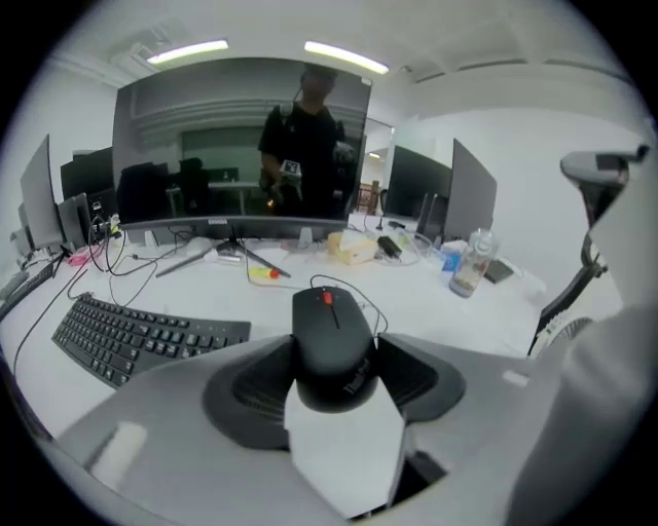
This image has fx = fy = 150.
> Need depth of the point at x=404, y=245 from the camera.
The estimated depth of the point at x=404, y=245 from the camera is 634 mm.
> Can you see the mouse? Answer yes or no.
yes
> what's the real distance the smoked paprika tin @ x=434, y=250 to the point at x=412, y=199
I can't see the smoked paprika tin here.
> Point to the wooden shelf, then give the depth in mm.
There isn't a wooden shelf in this view.
